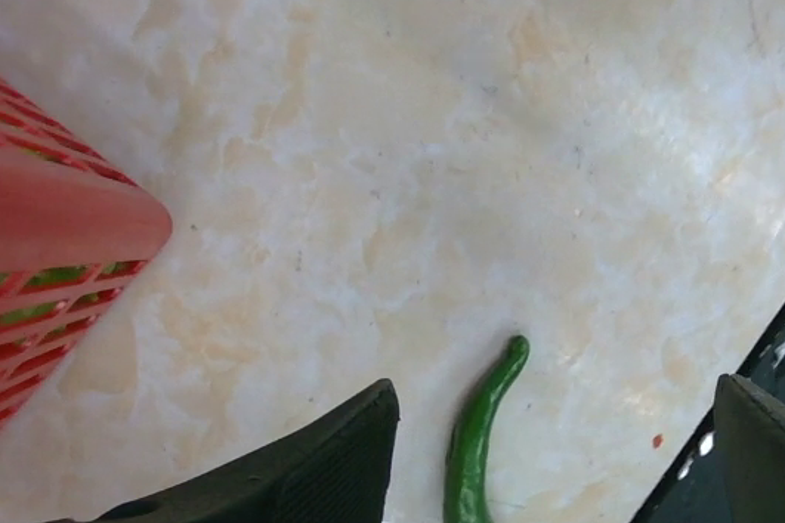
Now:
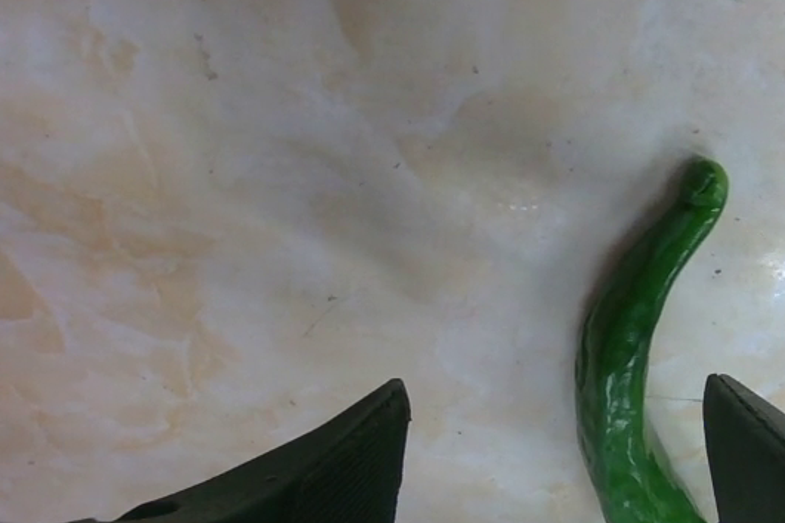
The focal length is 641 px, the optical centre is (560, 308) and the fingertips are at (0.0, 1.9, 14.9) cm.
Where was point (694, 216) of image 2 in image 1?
[512, 359]
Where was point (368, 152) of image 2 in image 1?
[359, 315]
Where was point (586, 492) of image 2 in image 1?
out of view
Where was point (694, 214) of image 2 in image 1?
[512, 358]
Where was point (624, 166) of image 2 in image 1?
[481, 338]
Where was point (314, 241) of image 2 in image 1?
[314, 360]
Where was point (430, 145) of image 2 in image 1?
[390, 314]
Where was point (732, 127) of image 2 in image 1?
[532, 323]
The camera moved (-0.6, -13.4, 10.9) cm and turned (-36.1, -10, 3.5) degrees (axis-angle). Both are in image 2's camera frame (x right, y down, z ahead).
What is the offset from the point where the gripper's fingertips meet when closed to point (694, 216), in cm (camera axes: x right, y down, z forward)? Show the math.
Match in image 1: (512, 359)
Lens distortion: small
Corrected for the turn = (512, 359) rotated by (36.1, 10, -3.5) degrees = (619, -87)
Parallax in y = -87 - 216 = -303 px
Pixels from centre = -87 - 308 = -395 px
Depth = (focal length * move down - pixels from centre * move ahead) / parallax = (641 * (-13.4) - (-395) * 10.9) / (-303) = (-8589.4 - (-4305.5)) / (-303) = -4283.9 / (-303) = 14.1 cm
Right of the camera = (x - centre x) * depth / focal length = (694 - 560) * 14.1 / 641 = 2.9 cm
Down from the camera = (y - centre y) * depth / focal length = (216 - 308) * 14.1 / 641 = -2.0 cm
Offset = (right, down, depth) - fingertips = (2.9, -2.0, 14.1) - (0.0, 1.9, 14.9) = (2.9, -3.9, -0.8) cm
Between the fingers? no
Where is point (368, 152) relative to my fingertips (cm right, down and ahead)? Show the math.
Match in image 1: (359, 315)
Lens distortion: small
Corrected for the turn = (359, 315) rotated by (36.1, 10, -3.5) degrees = (438, -127)
Parallax in y = -127 - 152 = -279 px
Pixels from centre = -127 - 308 = -435 px
Depth = (focal length * move down - pixels from centre * move ahead) / parallax = (641 * (-13.4) - (-435) * 10.9) / (-279) = (-8589.4 - (-4741.5)) / (-279) = -3847.9 / (-279) = 13.8 cm
Right of the camera = (x - centre x) * depth / focal length = (368 - 560) * 13.8 / 641 = -4.1 cm
Down from the camera = (y - centre y) * depth / focal length = (152 - 308) * 13.8 / 641 = -3.4 cm
Offset = (right, down, depth) - fingertips = (-4.1, -3.4, 13.8) - (0.0, 1.9, 14.9) = (-4.1, -5.3, -1.1) cm
Between the fingers? no
